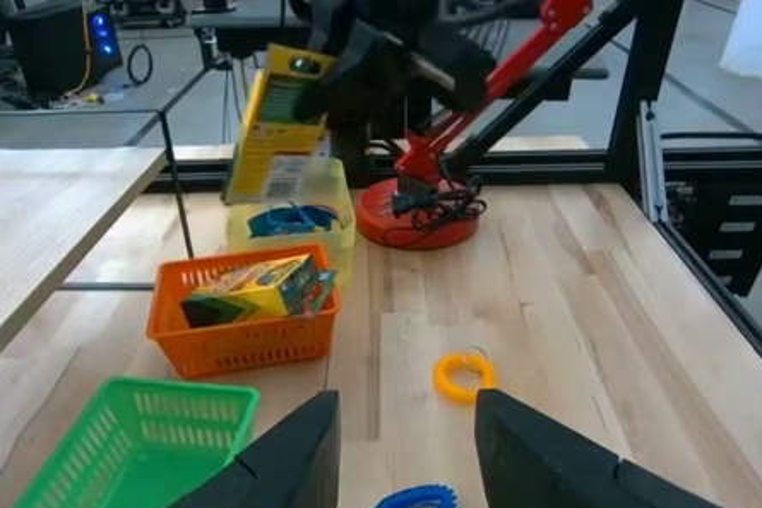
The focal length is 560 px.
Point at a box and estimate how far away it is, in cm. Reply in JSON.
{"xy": [259, 291], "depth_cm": 43.3}
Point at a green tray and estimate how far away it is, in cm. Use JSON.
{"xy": [156, 435], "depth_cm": 39.9}
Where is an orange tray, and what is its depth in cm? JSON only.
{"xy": [232, 348], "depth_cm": 44.9}
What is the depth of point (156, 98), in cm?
424.1
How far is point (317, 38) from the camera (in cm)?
39.0
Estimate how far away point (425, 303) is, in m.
0.541
